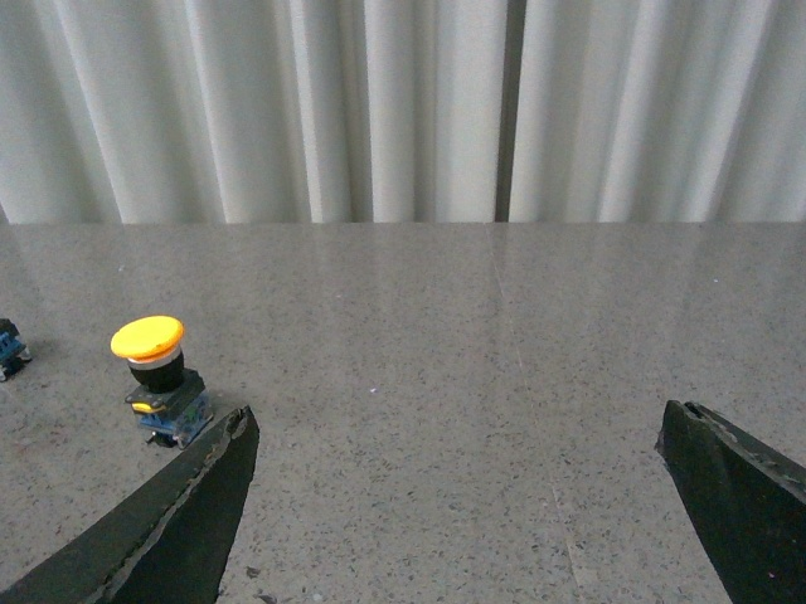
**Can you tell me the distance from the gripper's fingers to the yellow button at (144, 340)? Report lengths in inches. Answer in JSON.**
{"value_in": 9.4}

